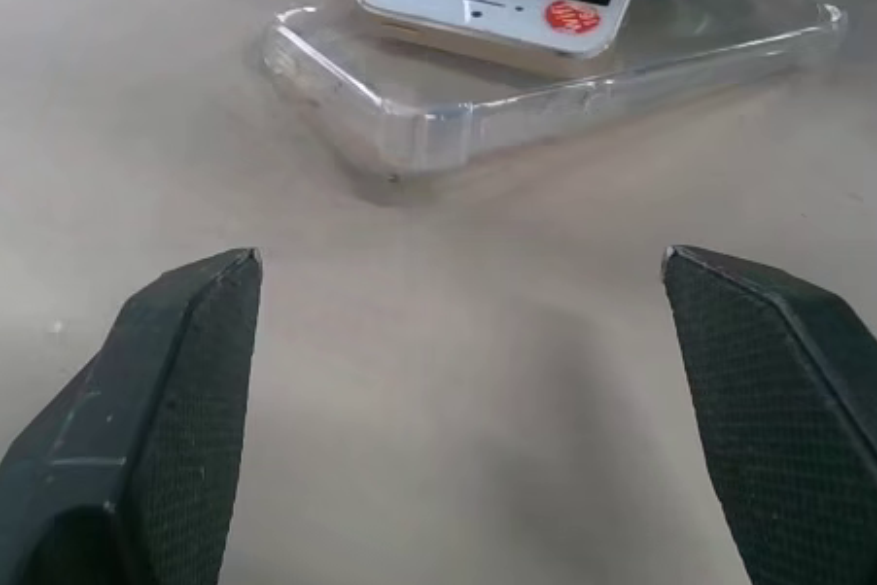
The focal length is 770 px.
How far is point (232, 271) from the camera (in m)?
0.095
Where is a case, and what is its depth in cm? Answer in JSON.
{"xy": [407, 111], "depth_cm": 14.6}
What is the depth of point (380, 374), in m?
0.116
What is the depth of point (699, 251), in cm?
10.2
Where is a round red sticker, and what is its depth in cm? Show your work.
Position in the image: (566, 16)
Endpoints: (545, 11), (600, 24)
Span in pixels = sqrt((600 - 545)^2 + (24 - 11)^2) = 57 px
True span: about 1.1 cm
Distance = focal length * true span / span in pixels = 770 * 1.1 / 57 = 14.9 cm
